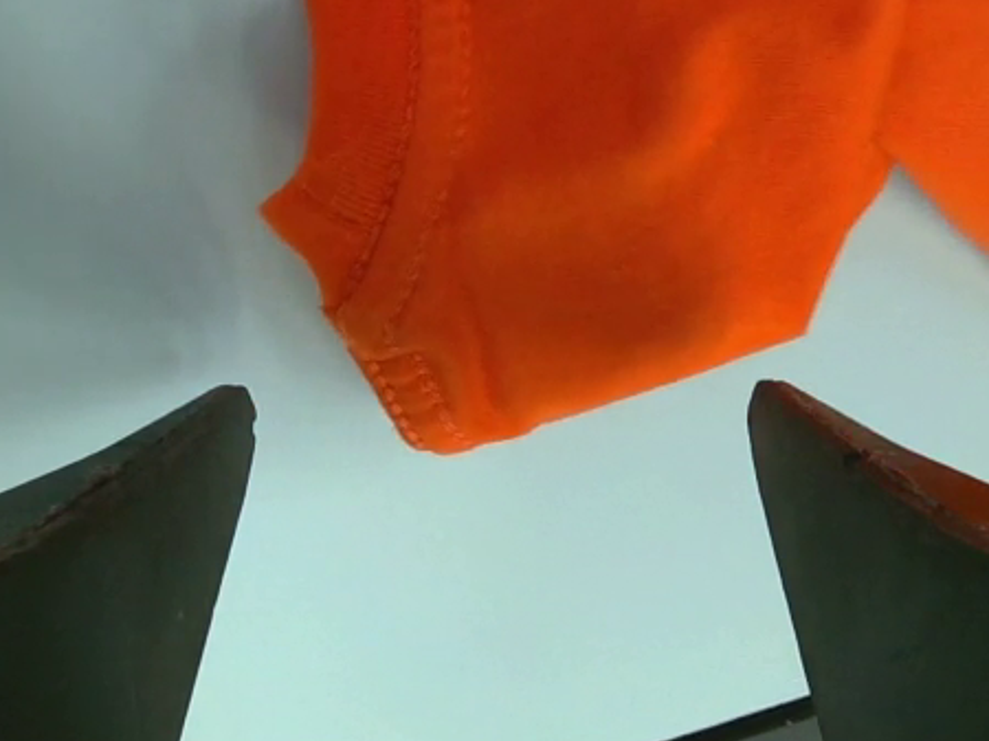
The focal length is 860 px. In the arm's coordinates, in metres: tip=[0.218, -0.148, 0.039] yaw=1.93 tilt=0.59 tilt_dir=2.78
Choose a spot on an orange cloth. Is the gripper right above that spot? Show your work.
Orange cloth: pixel (645, 18)
Where the gripper would land: (469, 368)
Offset right in the picture ≈ 0.033 m
Offset up in the picture ≈ 0.060 m
Picture right, in the arm's axes = (cos(yaw), sin(yaw)) = (cos(1.93), sin(1.93)) = (-0.352, 0.936)
Picture up, in the arm's axes = (-sin(yaw), cos(yaw)) = (-0.936, -0.352)
Move = offset right × picture right + offset up × picture up = 0.033 × (-0.352, 0.936) + 0.060 × (-0.936, -0.352) = (-0.068, 0.010) m
New position = tip + move = (0.218, -0.148) + (-0.068, 0.010) = (0.150, -0.138) m
Distance to move = √((-0.068)² + 0.010²) = 0.069 m
Lined up (within 0.02 m)? 0.069 ≥ 0.02, so no
